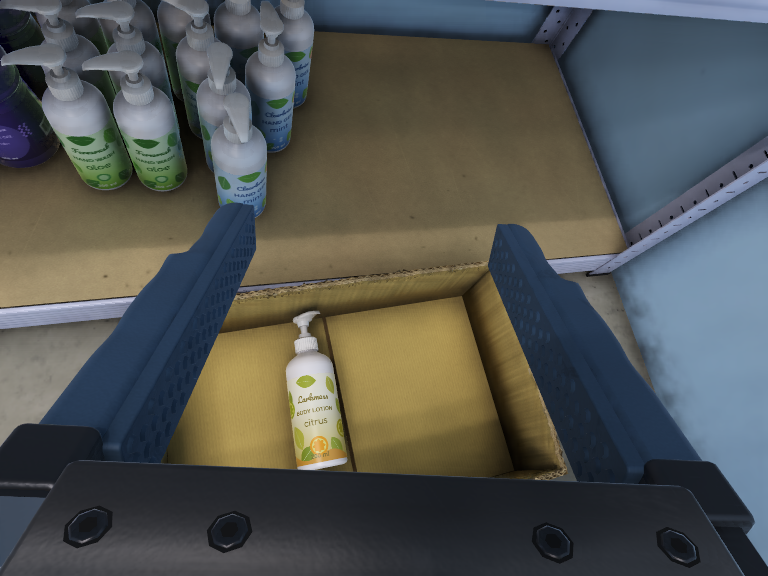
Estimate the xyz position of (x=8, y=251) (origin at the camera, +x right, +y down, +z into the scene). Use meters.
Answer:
(-0.386, -0.038, 0.502)

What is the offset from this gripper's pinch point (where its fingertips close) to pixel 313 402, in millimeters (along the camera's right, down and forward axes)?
(-72, 140, 352)

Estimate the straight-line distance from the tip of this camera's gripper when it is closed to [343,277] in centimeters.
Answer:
41.5

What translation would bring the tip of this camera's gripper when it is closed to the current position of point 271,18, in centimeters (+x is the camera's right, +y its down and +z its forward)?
(-10.6, -24.4, 30.5)

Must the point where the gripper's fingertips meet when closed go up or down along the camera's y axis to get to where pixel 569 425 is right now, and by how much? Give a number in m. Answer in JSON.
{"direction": "down", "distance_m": 0.046}

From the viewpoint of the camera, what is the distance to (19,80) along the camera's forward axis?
0.47 metres

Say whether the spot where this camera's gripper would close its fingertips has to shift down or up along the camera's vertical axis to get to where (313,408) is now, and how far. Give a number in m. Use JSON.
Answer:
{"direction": "down", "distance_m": 0.146}

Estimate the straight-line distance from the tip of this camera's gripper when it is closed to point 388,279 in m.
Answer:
0.37

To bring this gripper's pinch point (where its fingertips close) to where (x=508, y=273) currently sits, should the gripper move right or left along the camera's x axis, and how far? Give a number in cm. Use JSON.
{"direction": "right", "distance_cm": 4.1}

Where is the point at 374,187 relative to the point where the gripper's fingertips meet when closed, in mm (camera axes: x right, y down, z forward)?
(-9, -113, 467)

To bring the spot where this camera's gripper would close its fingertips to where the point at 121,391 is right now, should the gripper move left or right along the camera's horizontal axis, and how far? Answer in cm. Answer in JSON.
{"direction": "left", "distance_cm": 4.2}

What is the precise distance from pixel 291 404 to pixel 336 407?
1.93 inches

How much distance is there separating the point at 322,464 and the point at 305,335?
144mm

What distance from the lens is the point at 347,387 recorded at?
586mm

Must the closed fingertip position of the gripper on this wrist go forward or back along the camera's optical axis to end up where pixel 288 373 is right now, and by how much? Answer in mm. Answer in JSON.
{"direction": "forward", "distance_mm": 373}

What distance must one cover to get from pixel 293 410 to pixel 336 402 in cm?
4.7

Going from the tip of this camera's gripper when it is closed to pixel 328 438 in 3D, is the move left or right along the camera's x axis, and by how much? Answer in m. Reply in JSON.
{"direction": "left", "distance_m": 0.055}

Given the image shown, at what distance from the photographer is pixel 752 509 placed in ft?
1.87

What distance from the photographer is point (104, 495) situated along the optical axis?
0.06 m

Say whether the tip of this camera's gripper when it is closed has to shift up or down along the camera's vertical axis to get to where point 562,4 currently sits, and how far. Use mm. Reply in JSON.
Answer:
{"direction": "up", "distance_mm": 130}
